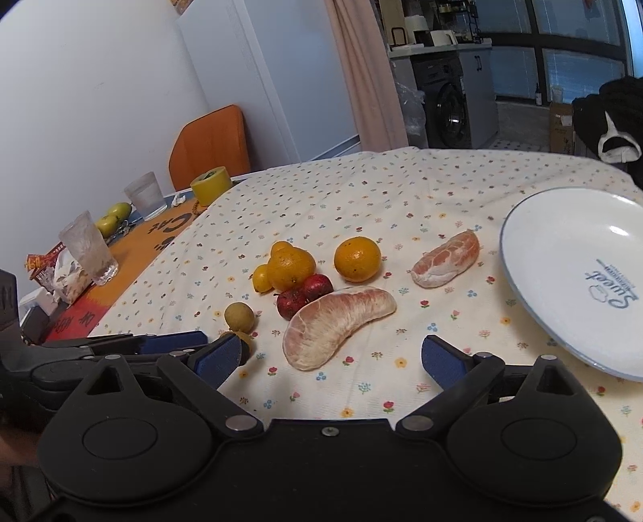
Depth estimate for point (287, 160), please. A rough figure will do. It's about 1.05 m away.
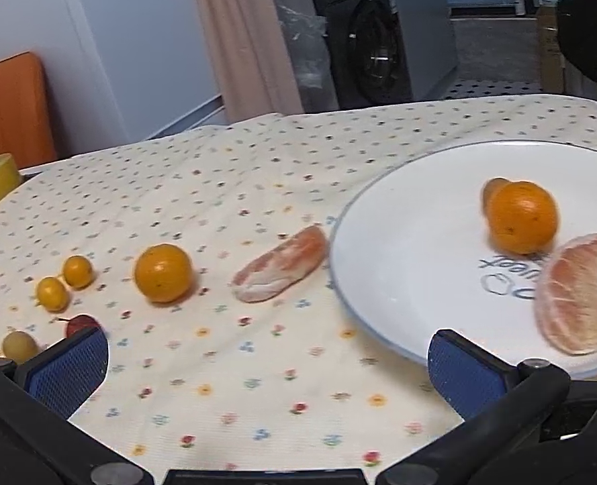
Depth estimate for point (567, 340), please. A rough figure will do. It's about 0.21 m away.
